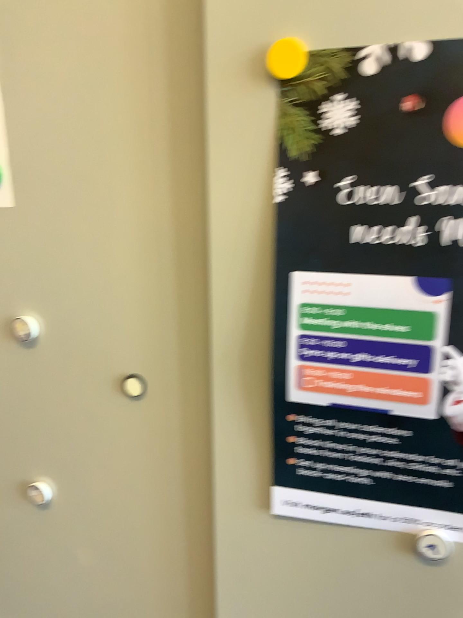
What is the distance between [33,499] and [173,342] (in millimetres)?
328

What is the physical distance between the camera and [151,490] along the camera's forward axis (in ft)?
1.97

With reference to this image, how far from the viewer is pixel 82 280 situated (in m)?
0.55

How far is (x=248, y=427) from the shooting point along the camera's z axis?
0.50 meters

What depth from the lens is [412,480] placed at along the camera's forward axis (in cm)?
47

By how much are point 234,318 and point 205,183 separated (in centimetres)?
13

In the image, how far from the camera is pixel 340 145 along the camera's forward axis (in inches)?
16.4

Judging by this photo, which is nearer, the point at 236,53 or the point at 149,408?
the point at 236,53

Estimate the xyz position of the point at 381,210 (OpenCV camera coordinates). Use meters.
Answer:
(0.12, -0.07, 0.41)

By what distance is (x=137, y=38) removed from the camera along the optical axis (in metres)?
0.47

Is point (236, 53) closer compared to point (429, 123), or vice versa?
point (429, 123)

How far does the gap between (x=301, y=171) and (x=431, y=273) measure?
134mm

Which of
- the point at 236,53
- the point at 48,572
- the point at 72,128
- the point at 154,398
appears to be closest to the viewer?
the point at 236,53

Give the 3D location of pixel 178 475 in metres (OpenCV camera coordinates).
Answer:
(-0.06, 0.19, 0.57)

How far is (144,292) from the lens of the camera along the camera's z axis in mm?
530

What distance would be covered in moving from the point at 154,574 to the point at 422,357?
42cm

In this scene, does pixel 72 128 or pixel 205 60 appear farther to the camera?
pixel 72 128

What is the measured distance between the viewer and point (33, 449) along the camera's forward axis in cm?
63

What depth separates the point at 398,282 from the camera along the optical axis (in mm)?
422

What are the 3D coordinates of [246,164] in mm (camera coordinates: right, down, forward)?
(14, -121, 452)

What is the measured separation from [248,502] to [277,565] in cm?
7

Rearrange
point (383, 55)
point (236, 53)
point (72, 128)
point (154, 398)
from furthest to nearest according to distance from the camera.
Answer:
point (154, 398), point (72, 128), point (236, 53), point (383, 55)

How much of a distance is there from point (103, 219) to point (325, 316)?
9.6 inches
